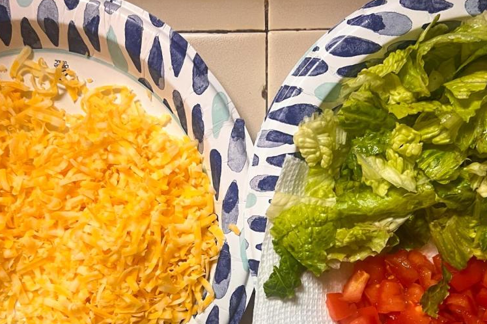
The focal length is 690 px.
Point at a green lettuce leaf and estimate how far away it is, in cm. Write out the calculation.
Pixel: (436, 294)
Endpoints: (426, 314), (448, 270)
Size in pixels = √((448 - 426)² + (314 - 270)²) = 49 px
Physical size ≈ 2.5 cm
Distance from the camera = focal length × physical size / size in pixels = 690 × 2.5 / 49 = 35.2 cm
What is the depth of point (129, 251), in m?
0.351
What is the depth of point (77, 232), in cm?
35.7
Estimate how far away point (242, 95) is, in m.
0.380
